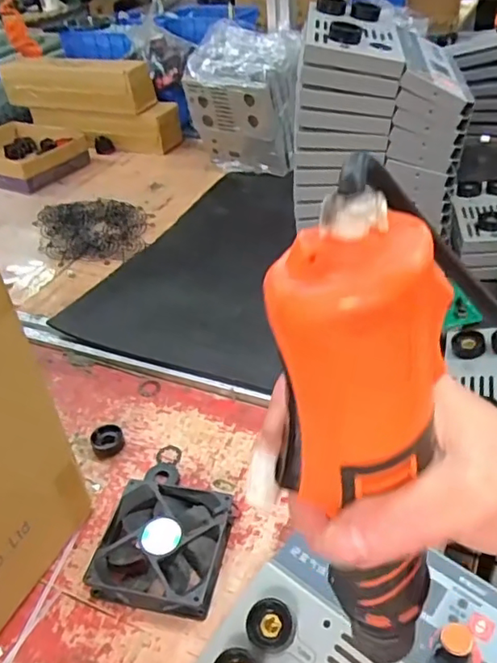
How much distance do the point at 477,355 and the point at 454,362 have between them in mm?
23

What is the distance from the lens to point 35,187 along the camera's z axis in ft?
3.55

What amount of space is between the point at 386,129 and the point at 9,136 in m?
0.97

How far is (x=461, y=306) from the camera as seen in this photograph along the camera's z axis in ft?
2.00

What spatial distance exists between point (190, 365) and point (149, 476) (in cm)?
13.6

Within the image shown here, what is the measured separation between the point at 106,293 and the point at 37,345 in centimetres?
10.9

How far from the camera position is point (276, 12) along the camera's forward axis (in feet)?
3.35

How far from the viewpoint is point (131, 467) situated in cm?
52.9

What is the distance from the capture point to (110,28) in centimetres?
207.4

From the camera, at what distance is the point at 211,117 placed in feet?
3.26

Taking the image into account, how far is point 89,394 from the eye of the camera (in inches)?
24.15

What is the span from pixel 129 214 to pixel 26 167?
0.27 meters

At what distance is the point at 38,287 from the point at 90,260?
84 mm

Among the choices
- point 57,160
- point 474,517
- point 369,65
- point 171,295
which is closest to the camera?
point 474,517

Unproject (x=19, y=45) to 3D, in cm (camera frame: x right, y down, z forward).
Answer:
(-79.9, -99.7, 199.6)

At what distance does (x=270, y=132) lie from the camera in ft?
3.12

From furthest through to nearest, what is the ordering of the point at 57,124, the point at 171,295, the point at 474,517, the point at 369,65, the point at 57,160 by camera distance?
1. the point at 57,124
2. the point at 57,160
3. the point at 171,295
4. the point at 369,65
5. the point at 474,517

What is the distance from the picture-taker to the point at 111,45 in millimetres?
2070

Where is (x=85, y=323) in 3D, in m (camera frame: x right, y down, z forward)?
(-0.196, -0.010, 0.689)

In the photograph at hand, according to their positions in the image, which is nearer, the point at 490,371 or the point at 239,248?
the point at 490,371

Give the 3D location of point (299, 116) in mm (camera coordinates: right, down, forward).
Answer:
(50, -209, 554)

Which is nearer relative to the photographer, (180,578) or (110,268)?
(180,578)

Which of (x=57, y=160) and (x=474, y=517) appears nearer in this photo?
(x=474, y=517)
